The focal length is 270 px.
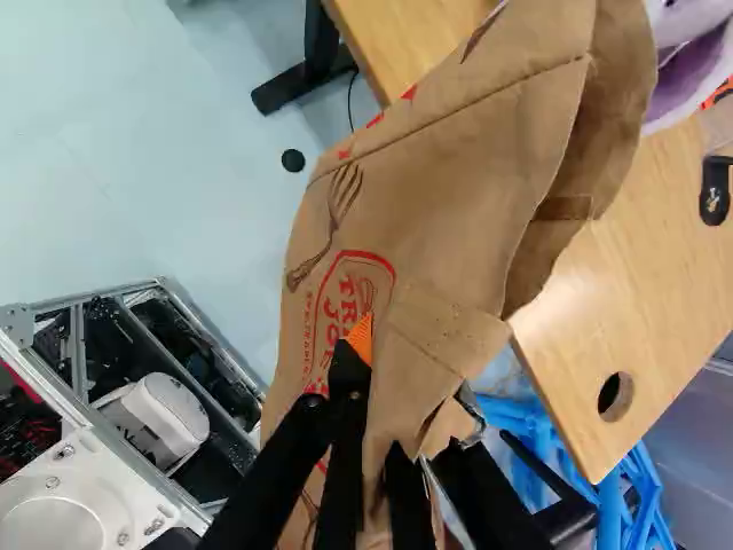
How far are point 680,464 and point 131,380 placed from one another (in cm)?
204.1

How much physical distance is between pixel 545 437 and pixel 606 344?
0.97 metres

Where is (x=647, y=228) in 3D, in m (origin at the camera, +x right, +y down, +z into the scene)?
(0.384, -0.083, 0.381)

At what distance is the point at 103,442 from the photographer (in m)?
0.35

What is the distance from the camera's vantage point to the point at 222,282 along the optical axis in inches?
34.02

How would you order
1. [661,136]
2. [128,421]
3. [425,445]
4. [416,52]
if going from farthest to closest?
[128,421]
[661,136]
[416,52]
[425,445]

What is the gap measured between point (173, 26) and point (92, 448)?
1.05m

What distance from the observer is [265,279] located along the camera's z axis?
901 mm

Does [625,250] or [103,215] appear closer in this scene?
[625,250]

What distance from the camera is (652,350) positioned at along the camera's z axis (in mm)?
416

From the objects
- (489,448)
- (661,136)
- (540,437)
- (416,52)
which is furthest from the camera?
(489,448)

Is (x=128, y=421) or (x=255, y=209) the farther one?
(x=255, y=209)

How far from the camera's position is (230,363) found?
0.85 meters

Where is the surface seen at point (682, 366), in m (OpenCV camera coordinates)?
(0.512, 0.134, 0.445)

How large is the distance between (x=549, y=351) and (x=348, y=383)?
13.13 inches

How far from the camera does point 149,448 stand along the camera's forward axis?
466 mm

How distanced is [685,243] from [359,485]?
595 mm

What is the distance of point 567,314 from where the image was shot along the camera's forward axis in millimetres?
356

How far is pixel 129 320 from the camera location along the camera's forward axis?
0.55 m

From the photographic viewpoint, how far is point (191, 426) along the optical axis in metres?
0.50

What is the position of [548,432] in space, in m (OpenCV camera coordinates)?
(0.693, 0.594, 1.103)

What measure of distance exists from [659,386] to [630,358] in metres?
0.10
